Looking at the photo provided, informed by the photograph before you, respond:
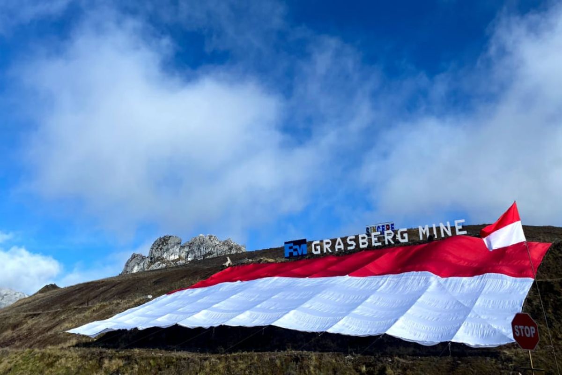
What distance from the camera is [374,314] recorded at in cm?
1739

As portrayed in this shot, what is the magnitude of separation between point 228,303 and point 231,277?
7.47 m

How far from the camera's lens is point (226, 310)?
2283 centimetres

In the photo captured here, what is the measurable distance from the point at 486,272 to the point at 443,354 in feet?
19.8

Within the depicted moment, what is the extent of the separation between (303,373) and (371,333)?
316 cm

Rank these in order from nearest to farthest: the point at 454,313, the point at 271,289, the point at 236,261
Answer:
the point at 454,313 < the point at 271,289 < the point at 236,261

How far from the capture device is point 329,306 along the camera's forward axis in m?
19.5

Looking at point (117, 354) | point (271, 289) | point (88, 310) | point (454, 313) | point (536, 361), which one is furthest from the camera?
point (88, 310)

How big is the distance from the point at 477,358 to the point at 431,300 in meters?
3.63

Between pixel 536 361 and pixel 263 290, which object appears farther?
pixel 263 290

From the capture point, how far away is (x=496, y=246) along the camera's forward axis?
1764 cm

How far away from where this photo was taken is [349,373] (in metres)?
14.9

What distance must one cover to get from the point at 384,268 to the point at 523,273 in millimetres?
7184

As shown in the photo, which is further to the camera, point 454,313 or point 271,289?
point 271,289

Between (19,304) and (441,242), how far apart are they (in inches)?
2706

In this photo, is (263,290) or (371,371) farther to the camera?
(263,290)

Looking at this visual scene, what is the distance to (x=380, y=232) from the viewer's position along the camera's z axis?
38469 mm

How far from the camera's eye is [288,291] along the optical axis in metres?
23.6

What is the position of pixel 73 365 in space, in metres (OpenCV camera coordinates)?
(-11.38, 9.73, 21.28)

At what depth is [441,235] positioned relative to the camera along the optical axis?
1324 inches

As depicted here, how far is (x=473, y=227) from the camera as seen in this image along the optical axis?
1740 inches

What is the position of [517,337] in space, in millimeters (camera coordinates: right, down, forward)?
(6746, 4272, 11094)

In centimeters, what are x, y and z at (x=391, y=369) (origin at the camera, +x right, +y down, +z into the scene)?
(410, 673, 1438)
